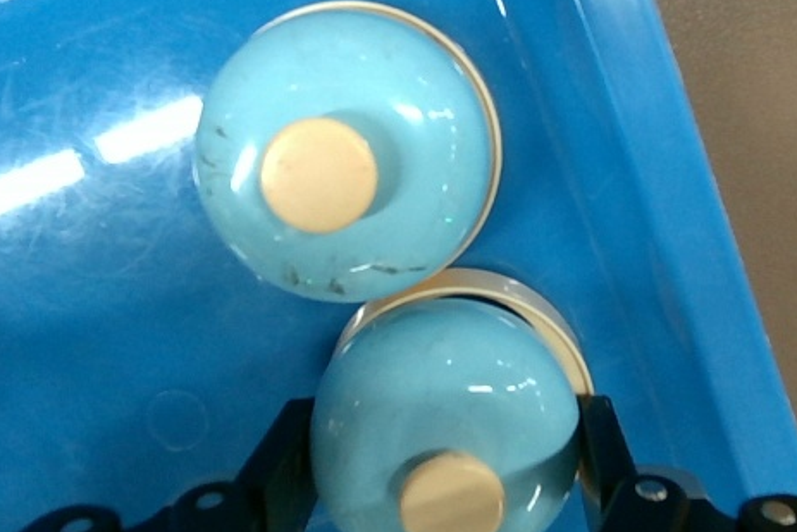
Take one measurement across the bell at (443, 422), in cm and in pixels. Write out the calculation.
Physical size ≈ 5.4 cm
Endpoints: (315, 399), (577, 446)
Size in pixels = √((577 − 315)² + (446 − 399)²) = 266 px
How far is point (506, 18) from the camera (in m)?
0.15
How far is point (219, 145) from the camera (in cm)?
11.7
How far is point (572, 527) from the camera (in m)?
0.17
